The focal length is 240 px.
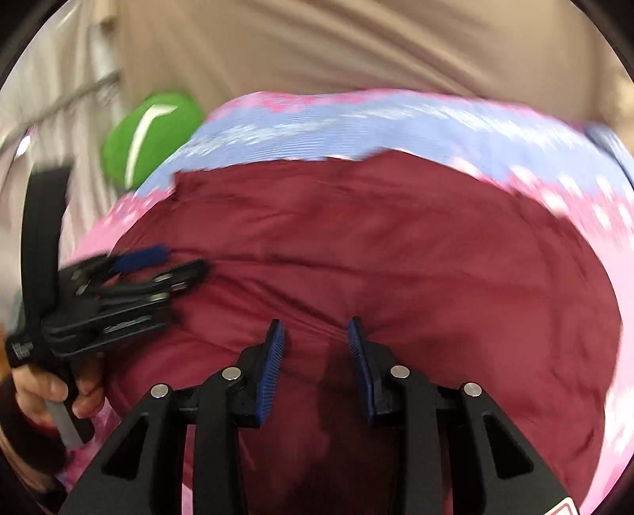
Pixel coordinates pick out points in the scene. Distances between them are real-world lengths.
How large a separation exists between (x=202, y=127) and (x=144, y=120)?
0.749 ft

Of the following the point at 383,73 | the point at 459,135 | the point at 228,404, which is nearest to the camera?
the point at 228,404

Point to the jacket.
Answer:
(376, 237)

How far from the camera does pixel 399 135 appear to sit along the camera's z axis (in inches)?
13.91

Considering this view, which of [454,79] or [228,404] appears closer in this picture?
[228,404]

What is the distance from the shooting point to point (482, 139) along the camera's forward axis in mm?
306

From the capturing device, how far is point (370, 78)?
0.445 meters

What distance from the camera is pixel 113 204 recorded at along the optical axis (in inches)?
22.70

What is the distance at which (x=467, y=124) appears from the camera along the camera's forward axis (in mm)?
332

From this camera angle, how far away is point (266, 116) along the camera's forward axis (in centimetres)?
54.1

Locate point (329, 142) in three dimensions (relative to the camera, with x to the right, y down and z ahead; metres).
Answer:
(0.018, -0.226, 0.399)

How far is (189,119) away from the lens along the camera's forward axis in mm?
609

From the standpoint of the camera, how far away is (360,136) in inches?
15.00

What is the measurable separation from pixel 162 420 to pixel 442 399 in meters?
0.090

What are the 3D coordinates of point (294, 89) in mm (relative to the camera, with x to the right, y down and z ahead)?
(-69, -485, 534)

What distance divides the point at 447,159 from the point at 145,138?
2.633 ft

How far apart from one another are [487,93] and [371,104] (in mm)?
291

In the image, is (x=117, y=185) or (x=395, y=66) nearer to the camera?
(x=395, y=66)
